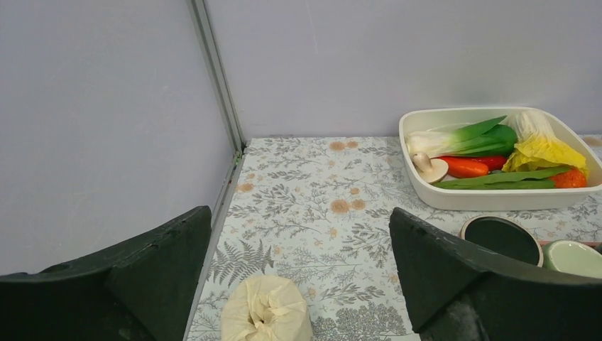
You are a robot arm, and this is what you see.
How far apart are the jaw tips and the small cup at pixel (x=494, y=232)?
Approximately 40.4 cm.
